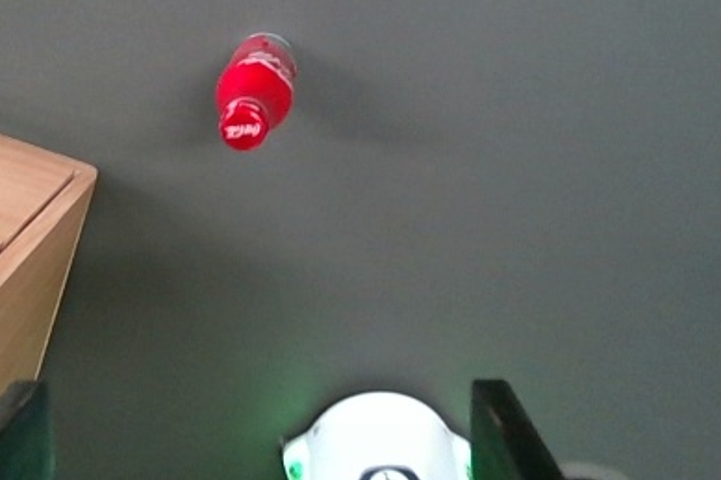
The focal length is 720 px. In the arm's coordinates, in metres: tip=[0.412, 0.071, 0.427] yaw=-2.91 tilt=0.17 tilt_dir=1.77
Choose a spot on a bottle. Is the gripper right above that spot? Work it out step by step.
Bottle: pixel (254, 91)
Going straight down, the gripper lands at: (286, 73)
Gap right in the image ≈ -0.017 m
Gap up in the image ≈ 0.000 m
Image right, in the arm's axes = (cos(yaw), sin(yaw)) = (cos(-2.91), sin(-2.91)) = (-0.973, -0.230)
Image up, in the arm's axes = (-sin(yaw), cos(yaw)) = (0.230, -0.973)
Move = gap right * image right + gap up * image up = -0.017 * (-0.973, -0.230) + 0.000 * (0.230, -0.973) = (0.017, 0.004) m
New position = tip + move = (0.412, 0.071) + (0.017, 0.004) = (0.429, 0.075) m
Distance to move = sqrt(0.017^2 + 0.004^2) = 0.017 m
Lined up (within 0.02 m)? 0.017 < 0.02, so yes
